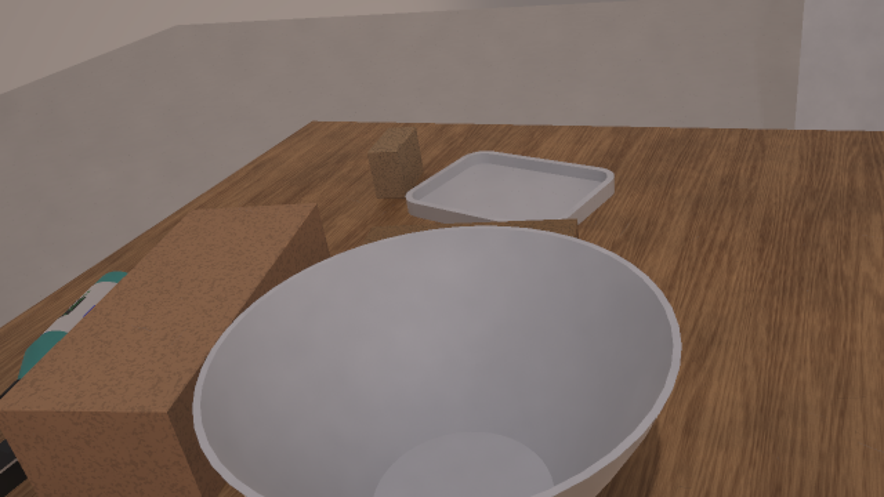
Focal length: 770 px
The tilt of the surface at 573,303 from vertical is 28 degrees.
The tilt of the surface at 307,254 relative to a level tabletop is 90 degrees.
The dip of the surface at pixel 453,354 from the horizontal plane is 58 degrees.
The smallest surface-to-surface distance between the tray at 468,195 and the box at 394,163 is 0.5 inches.
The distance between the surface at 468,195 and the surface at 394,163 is 3.0 inches.
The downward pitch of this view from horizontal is 28 degrees.
